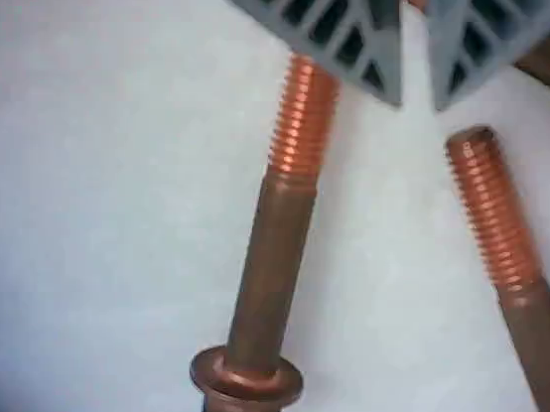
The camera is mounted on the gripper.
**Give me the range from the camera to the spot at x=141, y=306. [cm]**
18.7

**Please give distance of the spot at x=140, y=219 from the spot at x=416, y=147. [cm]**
11.4

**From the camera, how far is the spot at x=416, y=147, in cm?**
17.3

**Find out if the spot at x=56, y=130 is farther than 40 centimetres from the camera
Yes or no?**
No.

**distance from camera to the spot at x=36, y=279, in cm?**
19.3

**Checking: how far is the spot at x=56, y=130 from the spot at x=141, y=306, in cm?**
8.1

